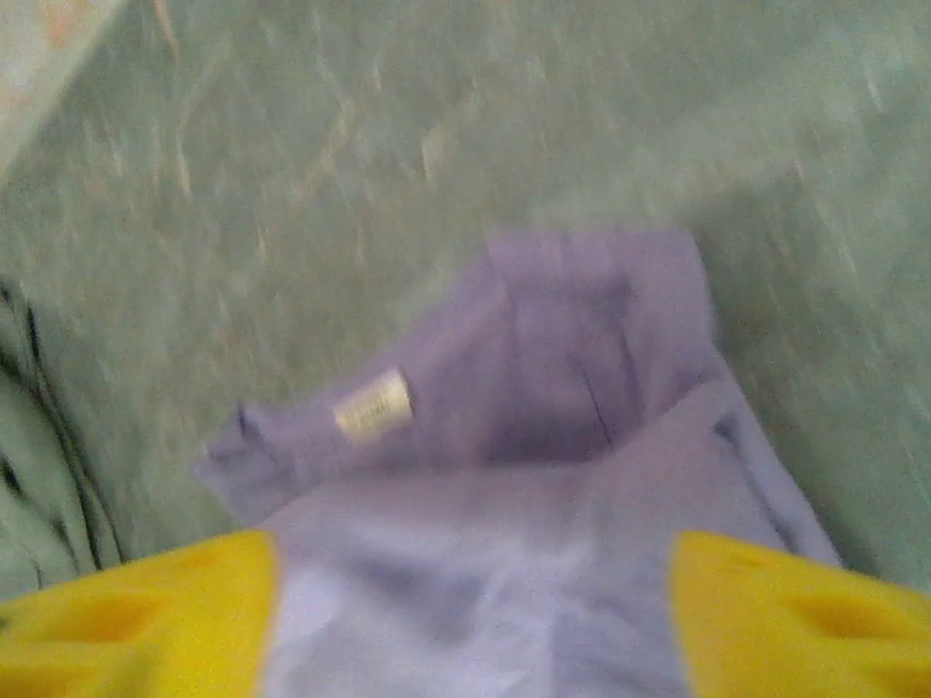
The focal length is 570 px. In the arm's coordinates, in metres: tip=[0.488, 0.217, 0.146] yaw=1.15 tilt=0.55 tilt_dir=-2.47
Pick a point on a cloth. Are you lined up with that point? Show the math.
Cloth: at (570, 413)
Going straight down, the gripper lands at: (637, 381)
Gap right in the image ≈ -0.024 m
Gap up in the image ≈ -0.015 m
Image right, in the arm's axes = (cos(yaw), sin(yaw)) = (cos(1.15), sin(1.15)) = (0.408, 0.913)
Image up, in the arm's axes = (-sin(yaw), cos(yaw)) = (-0.913, 0.408)
Move = gap right × image right + gap up × image up = -0.024 × (0.408, 0.913) + (-0.015) × (-0.913, 0.408) = (0.004, -0.028) m
Goal = tip + move = (0.488, 0.217) + (0.004, -0.028) = (0.492, 0.189) m
Distance to move = √(0.004² + (-0.028)²) = 0.028 m
Lined up (within 0.02 m)? 0.028 ≥ 0.02, so no
